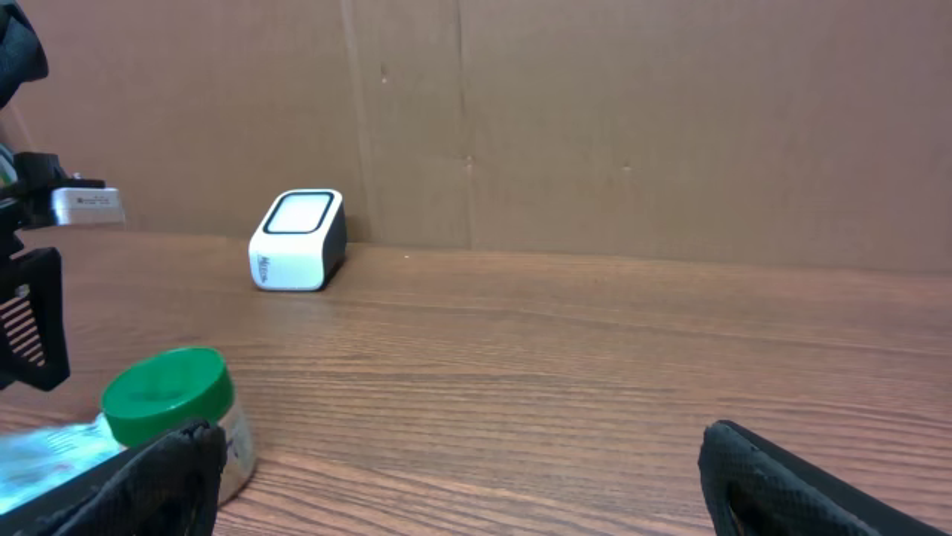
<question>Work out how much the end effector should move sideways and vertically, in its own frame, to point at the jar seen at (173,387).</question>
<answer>0.175 m to the left; 0.109 m down</answer>
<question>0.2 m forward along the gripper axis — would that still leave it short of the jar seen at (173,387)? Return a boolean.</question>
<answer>False</answer>
